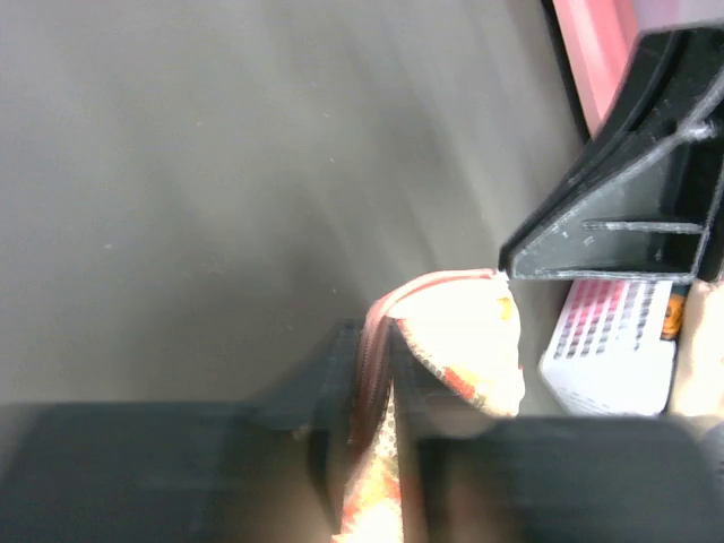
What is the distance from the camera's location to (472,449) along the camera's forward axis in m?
0.03

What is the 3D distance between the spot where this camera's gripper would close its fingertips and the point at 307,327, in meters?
0.11

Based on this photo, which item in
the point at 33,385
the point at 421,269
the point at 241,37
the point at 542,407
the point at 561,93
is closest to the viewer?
the point at 33,385

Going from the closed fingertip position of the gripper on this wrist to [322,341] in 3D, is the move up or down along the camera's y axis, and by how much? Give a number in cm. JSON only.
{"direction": "down", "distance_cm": 2.2}

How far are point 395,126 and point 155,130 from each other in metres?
0.16

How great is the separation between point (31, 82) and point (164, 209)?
0.232ft

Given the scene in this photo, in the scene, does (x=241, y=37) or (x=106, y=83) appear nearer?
(x=106, y=83)

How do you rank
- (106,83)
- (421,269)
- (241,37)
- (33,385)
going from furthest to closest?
(421,269), (241,37), (106,83), (33,385)

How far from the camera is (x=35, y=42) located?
0.596ft

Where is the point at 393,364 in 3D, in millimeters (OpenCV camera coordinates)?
(6, 21, 102)

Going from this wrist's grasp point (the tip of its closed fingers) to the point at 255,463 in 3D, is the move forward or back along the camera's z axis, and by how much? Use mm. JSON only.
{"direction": "back", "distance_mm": 114}

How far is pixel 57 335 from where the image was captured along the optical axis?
7.10 inches

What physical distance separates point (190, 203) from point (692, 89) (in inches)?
8.74

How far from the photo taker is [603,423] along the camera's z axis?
0.03 meters

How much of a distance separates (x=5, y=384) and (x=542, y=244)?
222mm

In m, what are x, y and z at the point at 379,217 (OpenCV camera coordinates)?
(0.008, -0.036, 0.295)

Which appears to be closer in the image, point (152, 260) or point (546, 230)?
point (546, 230)

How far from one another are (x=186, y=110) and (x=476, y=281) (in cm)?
16.4

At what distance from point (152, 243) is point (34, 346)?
62 millimetres

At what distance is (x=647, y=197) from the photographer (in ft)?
0.61

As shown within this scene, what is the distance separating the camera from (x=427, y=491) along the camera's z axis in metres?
0.05

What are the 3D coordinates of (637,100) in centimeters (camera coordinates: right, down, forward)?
(11.8, -7.5, 19.1)

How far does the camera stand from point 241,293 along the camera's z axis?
232 mm

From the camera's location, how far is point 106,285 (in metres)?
0.19

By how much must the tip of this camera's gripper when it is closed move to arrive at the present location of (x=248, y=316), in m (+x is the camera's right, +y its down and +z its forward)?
(-0.064, 0.004, 0.084)

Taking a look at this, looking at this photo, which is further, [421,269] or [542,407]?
[542,407]

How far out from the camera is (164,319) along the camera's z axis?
0.21 meters
